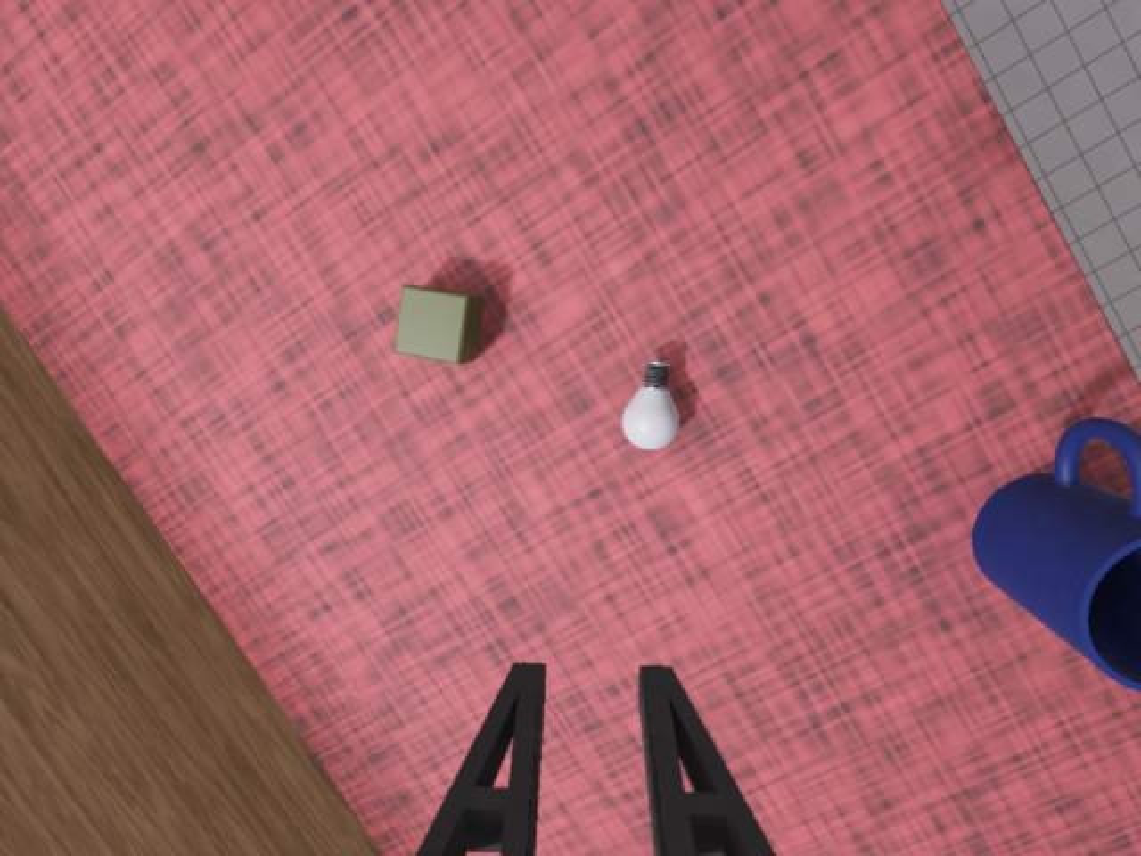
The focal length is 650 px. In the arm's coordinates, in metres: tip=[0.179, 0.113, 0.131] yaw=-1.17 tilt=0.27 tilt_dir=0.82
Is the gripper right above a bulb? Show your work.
Bulb: pixel (651, 411)
Spot straight below the gripper: (631, 431)
Offset right in the picture ≈ 0.010 m
Offset up in the picture ≈ 0.011 m
Picture right, in the arm's axes = (cos(yaw), sin(yaw)) = (cos(-1.17), sin(-1.17)) = (0.390, -0.921)
Picture up, in the arm's axes = (-sin(yaw), cos(yaw)) = (0.921, 0.390)
Move = offset right × picture right + offset up × picture up = 0.010 × (0.390, -0.921) + 0.011 × (0.921, 0.390) = (0.014, -0.005) m
Target = tip + move = (0.179, 0.113) + (0.014, -0.005) = (0.193, 0.108) m
Distance to move = √(0.014² + (-0.005)²) = 0.015 m
Lined up (within 0.02 m)? 0.015 < 0.02, so yes
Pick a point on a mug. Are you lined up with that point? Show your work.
Mug: pixel (1070, 550)
Spot straight below the gripper: (631, 431)
Offset right in the picture ≈ 0.187 m
Offset up in the picture ≈ -0.036 m
Picture right, in the arm's axes = (cos(yaw), sin(yaw)) = (cos(-1.17), sin(-1.17)) = (0.390, -0.921)
Picture up, in the arm's axes = (-sin(yaw), cos(yaw)) = (0.921, 0.390)
Move = offset right × picture right + offset up × picture up = 0.187 × (0.390, -0.921) + (-0.036) × (0.921, 0.390) = (0.040, -0.186) m
Target = tip + move = (0.179, 0.113) + (0.040, -0.186) = (0.219, -0.073) m
Distance to move = √(0.040² + (-0.186)²) = 0.190 m
Lined up (within 0.02 m)? 0.190 ≥ 0.02, so no
